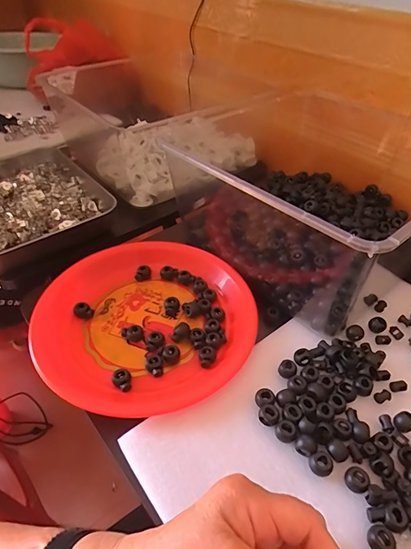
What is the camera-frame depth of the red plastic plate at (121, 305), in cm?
39.8
